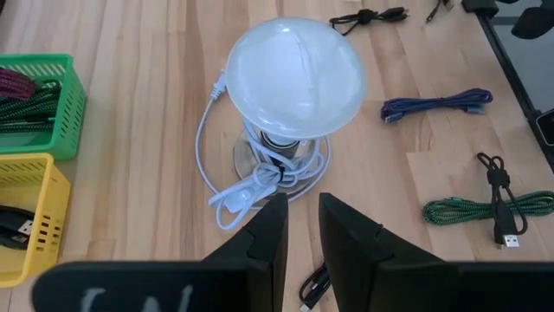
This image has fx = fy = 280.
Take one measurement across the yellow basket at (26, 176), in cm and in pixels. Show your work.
Real size ≈ 10.6 cm
Edge pixels: (35, 153), (35, 274)
Size in the image = 274 - 153 = 121 px
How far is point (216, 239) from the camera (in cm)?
29.6
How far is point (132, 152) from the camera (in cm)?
32.5
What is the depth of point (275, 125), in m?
0.17
